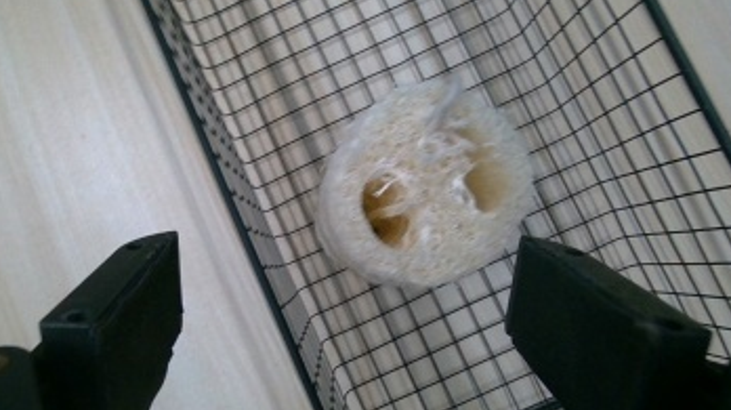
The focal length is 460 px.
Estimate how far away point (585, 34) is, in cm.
21.5
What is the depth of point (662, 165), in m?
0.207
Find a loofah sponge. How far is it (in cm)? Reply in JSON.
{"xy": [423, 196], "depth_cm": 13.7}
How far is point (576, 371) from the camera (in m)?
0.078
